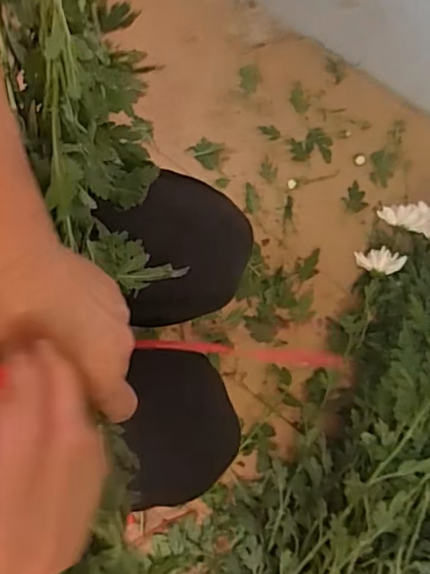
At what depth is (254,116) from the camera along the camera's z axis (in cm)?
85.8

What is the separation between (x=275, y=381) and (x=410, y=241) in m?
0.27

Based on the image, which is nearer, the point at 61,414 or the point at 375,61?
the point at 61,414

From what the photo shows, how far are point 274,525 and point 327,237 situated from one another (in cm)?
39.4

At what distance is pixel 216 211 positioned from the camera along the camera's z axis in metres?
0.43

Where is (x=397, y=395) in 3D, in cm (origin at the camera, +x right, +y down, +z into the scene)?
(21.4, 13.2, 76.5)

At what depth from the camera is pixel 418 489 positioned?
2.365ft

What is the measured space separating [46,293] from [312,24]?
0.72 m

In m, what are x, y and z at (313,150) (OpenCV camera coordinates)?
(0.134, -0.202, 0.867)

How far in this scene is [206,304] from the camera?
17.07 inches

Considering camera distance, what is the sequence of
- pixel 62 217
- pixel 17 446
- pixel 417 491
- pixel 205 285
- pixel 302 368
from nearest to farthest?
pixel 17 446 → pixel 62 217 → pixel 205 285 → pixel 417 491 → pixel 302 368

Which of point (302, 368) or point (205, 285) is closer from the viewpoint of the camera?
point (205, 285)

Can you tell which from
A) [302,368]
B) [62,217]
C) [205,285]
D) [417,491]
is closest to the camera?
[62,217]

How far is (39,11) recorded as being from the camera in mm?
348

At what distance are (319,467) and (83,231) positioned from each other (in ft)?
1.73

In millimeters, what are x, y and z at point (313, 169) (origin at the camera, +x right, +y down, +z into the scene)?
(135, -173, 864)

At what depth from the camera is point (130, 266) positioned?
1.217ft

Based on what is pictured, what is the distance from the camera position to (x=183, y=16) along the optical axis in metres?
0.83

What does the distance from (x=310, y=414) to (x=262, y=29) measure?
0.56 meters

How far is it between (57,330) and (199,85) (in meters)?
0.64

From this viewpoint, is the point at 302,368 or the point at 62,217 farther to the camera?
the point at 302,368

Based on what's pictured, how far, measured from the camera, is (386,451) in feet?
2.39

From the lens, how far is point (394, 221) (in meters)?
0.86
